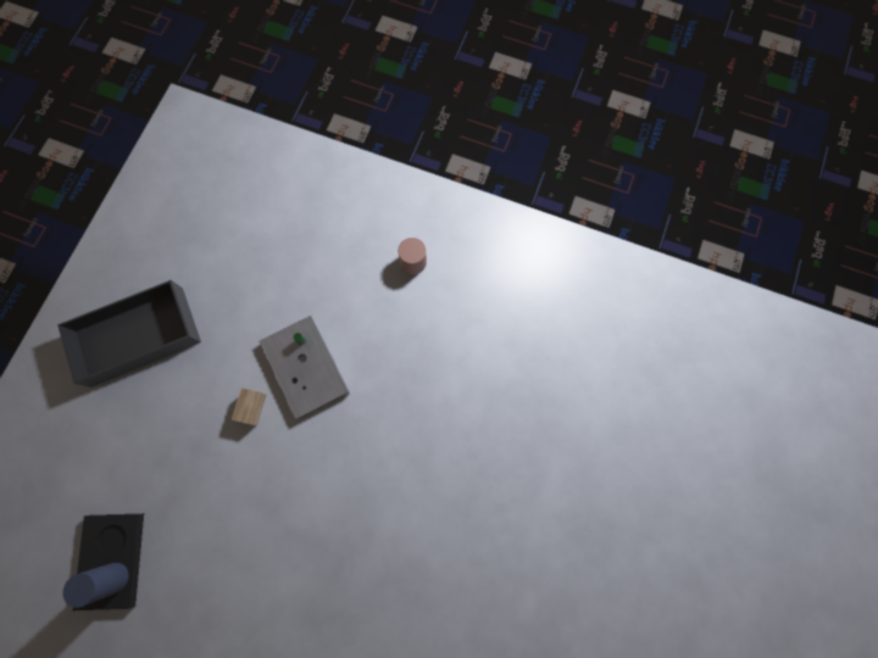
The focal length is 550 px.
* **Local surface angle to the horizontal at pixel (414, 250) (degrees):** 0 degrees
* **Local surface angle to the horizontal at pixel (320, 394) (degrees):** 0 degrees
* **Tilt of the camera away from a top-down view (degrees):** 14 degrees
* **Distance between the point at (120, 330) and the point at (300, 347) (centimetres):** 21.8 cm
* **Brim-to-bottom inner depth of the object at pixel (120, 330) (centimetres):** 2.8 cm
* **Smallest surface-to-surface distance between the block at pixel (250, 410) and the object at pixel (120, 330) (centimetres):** 8.1 cm
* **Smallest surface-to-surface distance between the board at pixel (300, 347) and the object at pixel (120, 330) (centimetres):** 7.1 cm
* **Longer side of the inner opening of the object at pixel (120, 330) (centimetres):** 12.8 cm
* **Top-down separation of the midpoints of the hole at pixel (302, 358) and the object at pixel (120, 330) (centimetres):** 20.0 cm
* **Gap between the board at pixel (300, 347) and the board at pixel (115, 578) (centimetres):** 19.0 cm
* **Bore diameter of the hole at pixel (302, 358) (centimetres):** 1.1 cm
